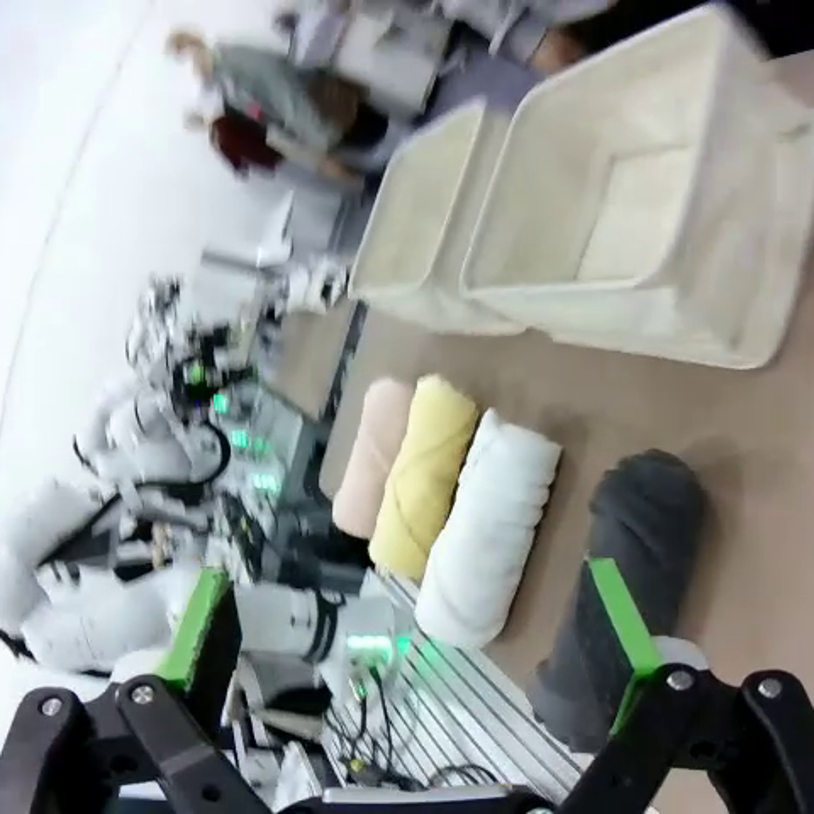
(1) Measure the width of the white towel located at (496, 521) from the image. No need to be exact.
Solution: Maybe 8 cm.
